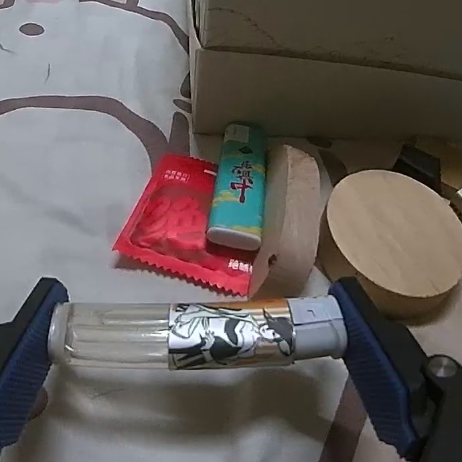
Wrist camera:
The true width of the teal lighter is 21 millimeters.
The distance from the camera to the red packet is 158 millimeters.
